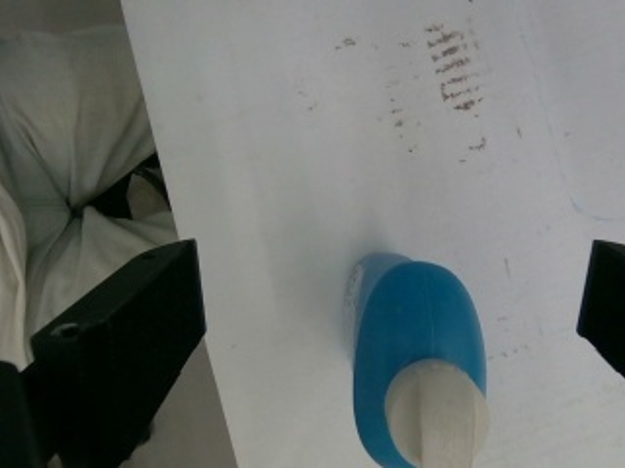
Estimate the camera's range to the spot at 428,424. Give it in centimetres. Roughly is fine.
13 cm

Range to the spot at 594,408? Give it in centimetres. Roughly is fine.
31 cm

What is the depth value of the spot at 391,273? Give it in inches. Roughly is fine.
7 in

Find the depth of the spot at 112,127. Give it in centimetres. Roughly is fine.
49 cm

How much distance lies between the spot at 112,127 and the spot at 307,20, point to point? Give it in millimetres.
275 mm

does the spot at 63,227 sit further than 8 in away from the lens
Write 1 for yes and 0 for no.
1

